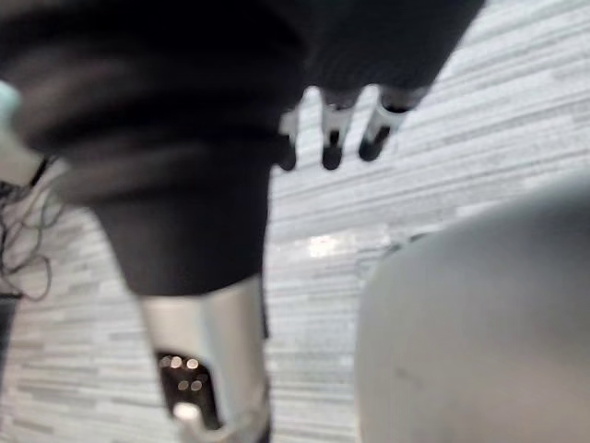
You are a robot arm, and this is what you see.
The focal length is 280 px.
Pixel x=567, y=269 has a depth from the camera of 147 mm.
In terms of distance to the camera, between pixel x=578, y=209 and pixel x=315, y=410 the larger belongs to pixel x=315, y=410.
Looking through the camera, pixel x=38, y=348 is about 1043 mm away.
